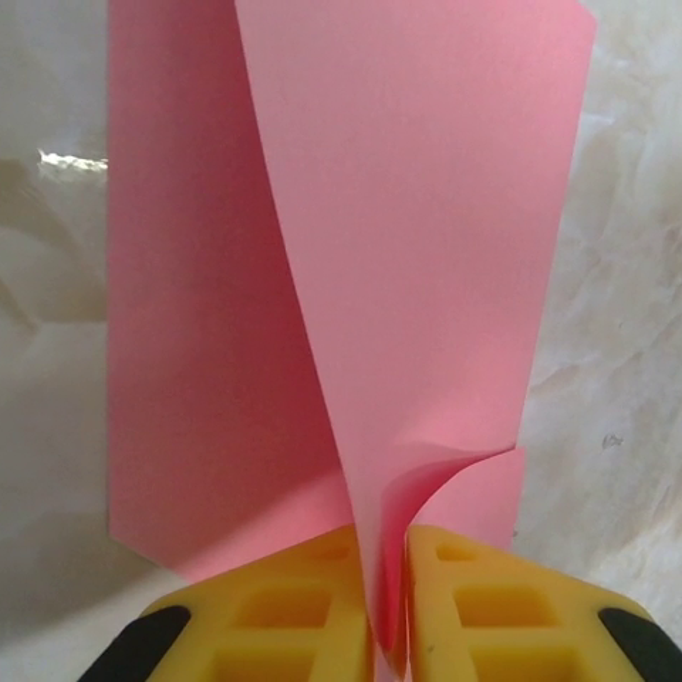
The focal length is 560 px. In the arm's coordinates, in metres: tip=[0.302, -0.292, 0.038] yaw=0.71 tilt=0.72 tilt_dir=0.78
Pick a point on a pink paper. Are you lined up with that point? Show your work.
Pink paper: at (417, 121)
Spot straight below the gripper: (331, 497)
Offset right in the image ≈ 0.022 m
Offset up in the image ≈ 0.067 m
Image right, in the arm's axes = (cos(yaw), sin(yaw)) = (cos(0.71), sin(0.71)) = (0.758, 0.652)
Image up, in the arm's axes = (-sin(yaw), cos(yaw)) = (-0.652, 0.758)
Move = offset right * image right + offset up * image up = 0.022 * (0.758, 0.652) + 0.067 * (-0.652, 0.758) = (-0.027, 0.065) m
New position = tip + move = (0.302, -0.292) + (-0.027, 0.065) = (0.275, -0.227) m
Distance to move = sqrt((-0.027)^2 + 0.065^2) = 0.070 m
Lined up (within 0.02 m)? 0.070 >= 0.02, so no
